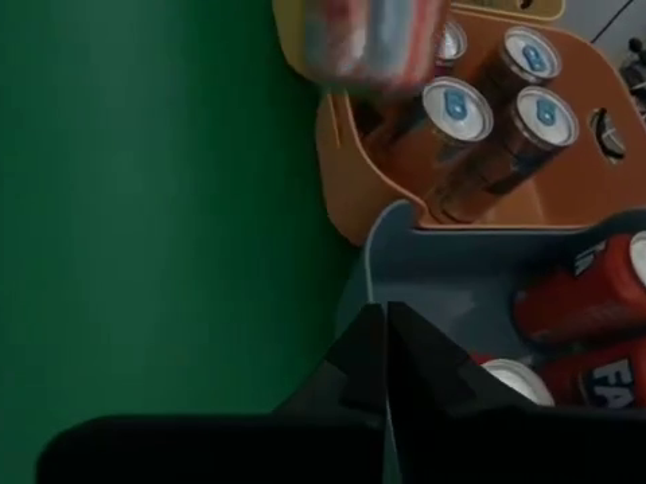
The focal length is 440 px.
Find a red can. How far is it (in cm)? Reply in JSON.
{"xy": [627, 281], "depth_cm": 29.9}
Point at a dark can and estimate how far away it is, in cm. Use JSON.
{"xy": [534, 133], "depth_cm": 30.9}
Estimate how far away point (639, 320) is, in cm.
30.6
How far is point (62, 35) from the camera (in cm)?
37.8
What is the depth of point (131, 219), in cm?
32.9
